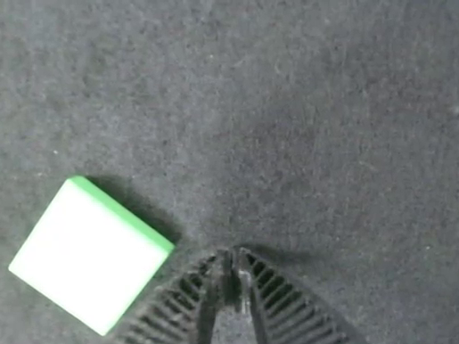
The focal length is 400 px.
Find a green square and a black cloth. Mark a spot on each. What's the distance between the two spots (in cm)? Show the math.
Green square: at (90, 256), depth ≈ 11.8 cm
Black cloth: at (364, 140), depth ≈ 11.5 cm
Offset in the image plane ≈ 8.5 cm
Depth offset = 11.8 - 11.5 = 0.3 cm
Total distance = √(offset in the image plane² + depth offset²) = √(8.5² + 0.3²) = 8.5 cm
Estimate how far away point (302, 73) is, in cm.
11.2
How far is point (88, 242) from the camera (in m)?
0.117
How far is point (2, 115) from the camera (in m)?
0.120
